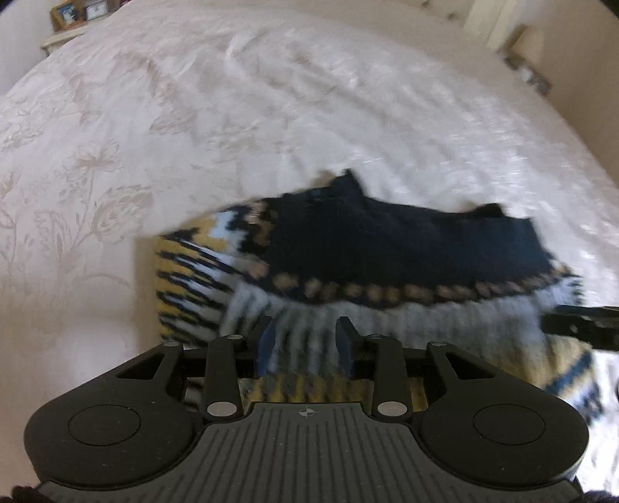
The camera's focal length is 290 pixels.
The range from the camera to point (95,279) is 16.2 cm.
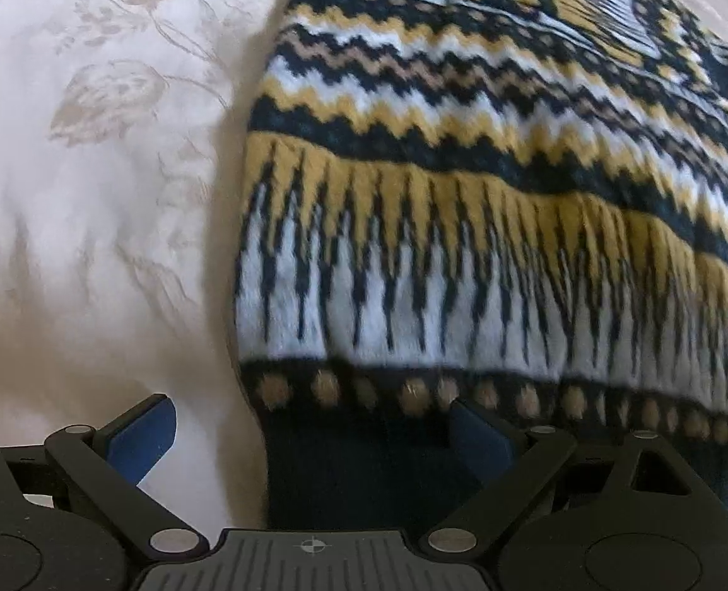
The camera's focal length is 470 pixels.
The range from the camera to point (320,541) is 6.2 cm.
